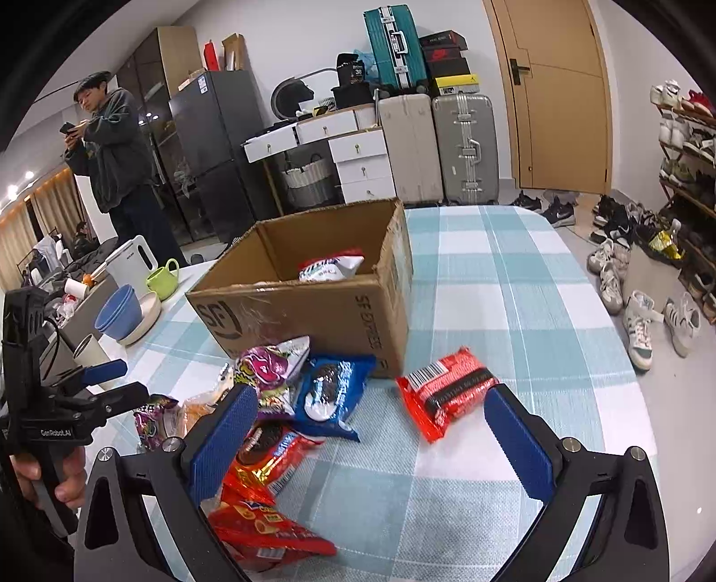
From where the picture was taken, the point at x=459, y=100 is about 117.8 centimeters away.
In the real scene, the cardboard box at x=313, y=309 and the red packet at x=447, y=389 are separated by 11.0 centimeters, point to point.
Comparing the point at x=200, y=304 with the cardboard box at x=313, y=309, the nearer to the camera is the cardboard box at x=313, y=309.
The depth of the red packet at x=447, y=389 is 17.4 centimeters.
